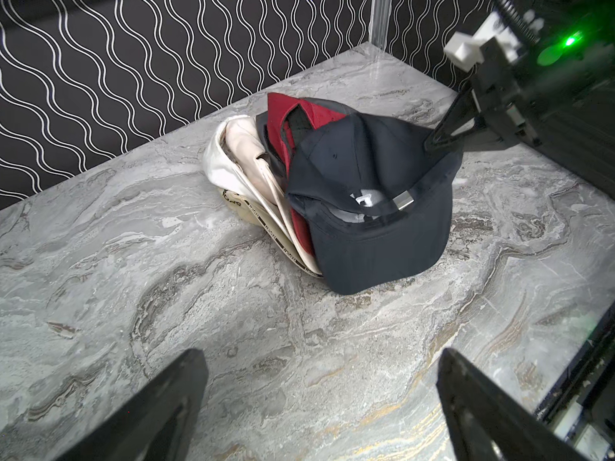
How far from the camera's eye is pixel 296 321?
34.6 cm

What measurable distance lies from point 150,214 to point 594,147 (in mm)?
721

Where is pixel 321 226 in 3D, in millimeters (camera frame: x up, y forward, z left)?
(5, 270, -15)

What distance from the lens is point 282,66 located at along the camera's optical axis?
627 mm

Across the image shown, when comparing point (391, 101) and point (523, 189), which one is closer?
point (523, 189)

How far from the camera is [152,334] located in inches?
14.01

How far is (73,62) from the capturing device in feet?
1.417

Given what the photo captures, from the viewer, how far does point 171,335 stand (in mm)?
353

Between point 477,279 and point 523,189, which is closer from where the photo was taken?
point 477,279

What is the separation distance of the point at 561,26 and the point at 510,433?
282mm

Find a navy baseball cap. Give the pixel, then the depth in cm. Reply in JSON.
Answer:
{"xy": [377, 239], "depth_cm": 27.9}

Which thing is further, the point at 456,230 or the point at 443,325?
the point at 456,230

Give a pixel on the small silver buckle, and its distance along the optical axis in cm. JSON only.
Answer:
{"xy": [403, 200], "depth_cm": 28.0}

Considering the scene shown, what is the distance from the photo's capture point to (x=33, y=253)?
1.432ft

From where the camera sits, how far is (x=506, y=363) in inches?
11.74

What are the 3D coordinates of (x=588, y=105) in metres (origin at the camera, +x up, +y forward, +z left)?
(0.173, 0.349, -0.414)

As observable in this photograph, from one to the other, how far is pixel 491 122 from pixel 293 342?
0.314 m

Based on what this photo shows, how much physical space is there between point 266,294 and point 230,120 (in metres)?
0.236

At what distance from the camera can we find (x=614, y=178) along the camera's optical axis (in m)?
0.365
